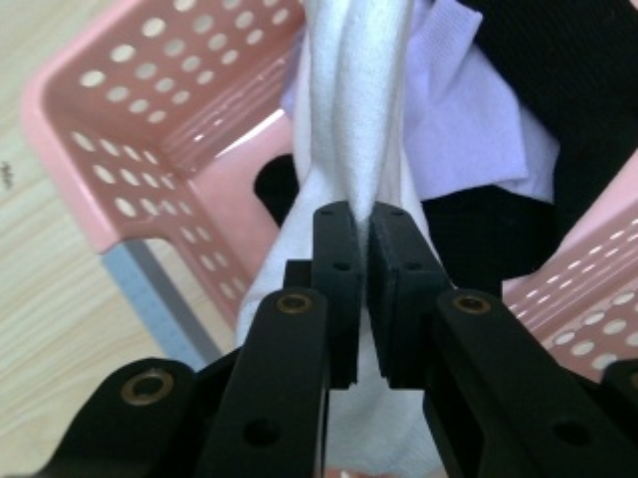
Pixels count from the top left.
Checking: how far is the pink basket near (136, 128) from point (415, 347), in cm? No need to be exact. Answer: 18 cm or so.
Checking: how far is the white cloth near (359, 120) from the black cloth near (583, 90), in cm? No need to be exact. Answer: 14 cm or so.
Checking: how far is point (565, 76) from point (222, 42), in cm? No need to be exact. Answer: 15 cm or so.
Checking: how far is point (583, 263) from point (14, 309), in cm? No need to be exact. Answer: 30 cm or so.
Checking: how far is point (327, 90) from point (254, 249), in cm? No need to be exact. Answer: 12 cm or so.
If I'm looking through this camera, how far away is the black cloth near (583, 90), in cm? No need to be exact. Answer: The black cloth near (583, 90) sits about 19 cm away.
